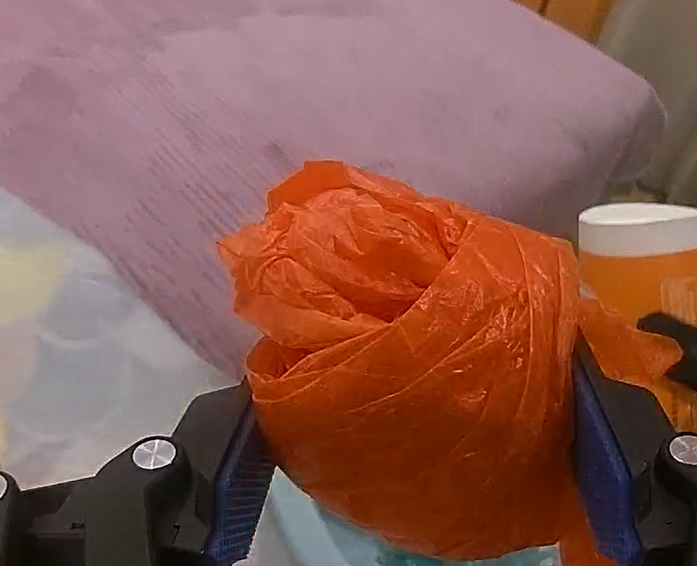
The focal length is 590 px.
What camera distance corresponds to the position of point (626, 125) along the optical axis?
3.158 feet

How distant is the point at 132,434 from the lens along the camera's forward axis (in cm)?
22.4

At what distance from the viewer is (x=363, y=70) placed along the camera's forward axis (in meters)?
0.82

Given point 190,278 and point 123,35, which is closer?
point 190,278

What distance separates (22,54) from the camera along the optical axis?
701mm

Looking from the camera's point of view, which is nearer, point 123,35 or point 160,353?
point 160,353

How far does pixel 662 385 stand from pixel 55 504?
6.38 inches

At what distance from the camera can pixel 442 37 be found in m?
0.95

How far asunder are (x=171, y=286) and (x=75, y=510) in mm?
448

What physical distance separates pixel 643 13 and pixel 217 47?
1.26m

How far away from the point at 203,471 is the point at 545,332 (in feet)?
0.20

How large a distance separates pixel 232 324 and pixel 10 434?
0.958 ft

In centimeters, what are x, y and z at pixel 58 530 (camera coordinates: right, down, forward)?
(-4.2, 3.6, 7.2)

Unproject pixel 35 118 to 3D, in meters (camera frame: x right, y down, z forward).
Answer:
(-0.382, -0.180, 0.619)

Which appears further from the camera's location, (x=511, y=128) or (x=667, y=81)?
(x=667, y=81)

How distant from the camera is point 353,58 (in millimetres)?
840

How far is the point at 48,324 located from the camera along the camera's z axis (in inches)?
9.62

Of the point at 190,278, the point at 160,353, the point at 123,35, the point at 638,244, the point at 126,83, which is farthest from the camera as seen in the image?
the point at 123,35

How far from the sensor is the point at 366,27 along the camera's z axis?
923mm

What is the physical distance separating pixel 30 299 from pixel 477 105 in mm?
715

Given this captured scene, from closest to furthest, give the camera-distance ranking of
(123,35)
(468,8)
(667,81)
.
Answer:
(123,35) → (468,8) → (667,81)

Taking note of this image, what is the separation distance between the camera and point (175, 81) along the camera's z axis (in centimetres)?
71.6

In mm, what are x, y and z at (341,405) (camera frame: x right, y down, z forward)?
(-1, 19, 90)
